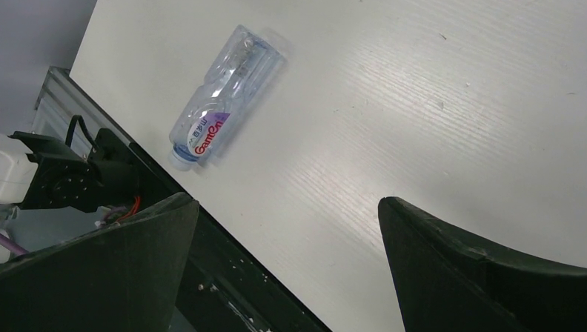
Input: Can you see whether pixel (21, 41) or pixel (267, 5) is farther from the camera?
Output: pixel (21, 41)
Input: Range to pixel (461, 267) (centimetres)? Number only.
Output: 7.9
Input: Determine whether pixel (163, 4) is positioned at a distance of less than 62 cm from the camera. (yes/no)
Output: Yes.
